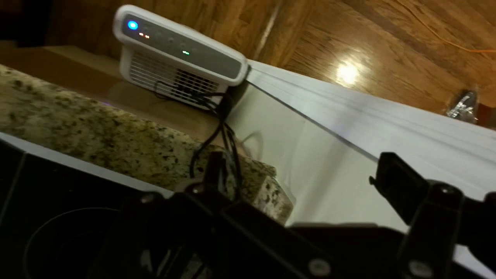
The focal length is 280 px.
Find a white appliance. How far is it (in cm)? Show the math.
Position in the image: (176, 62)
Edge pixels: (116, 37), (235, 85)
Size in pixels = sqrt((235 - 116)^2 + (85 - 37)^2) = 128 px
Actual size ≈ 38.2 cm
Depth = focal length * actual size / size in pixels = 280 * 38.2 / 128 = 83.6 cm
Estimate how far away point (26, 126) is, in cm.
43.6
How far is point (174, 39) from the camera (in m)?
0.860
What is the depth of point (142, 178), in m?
0.505
